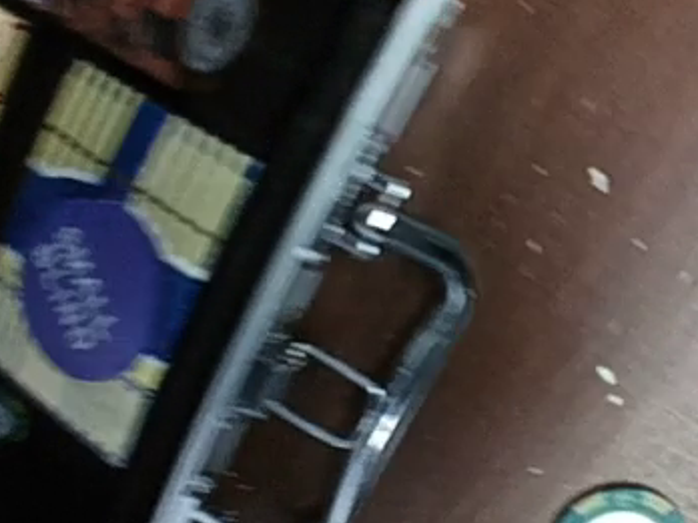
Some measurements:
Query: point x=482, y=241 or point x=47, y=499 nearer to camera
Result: point x=482, y=241
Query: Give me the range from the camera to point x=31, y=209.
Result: 17.6 cm
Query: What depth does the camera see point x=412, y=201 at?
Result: 17.5 cm
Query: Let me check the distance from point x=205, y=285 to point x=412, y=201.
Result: 5.7 cm
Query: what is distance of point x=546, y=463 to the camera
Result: 16.8 cm
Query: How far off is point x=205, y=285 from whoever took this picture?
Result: 16.3 cm
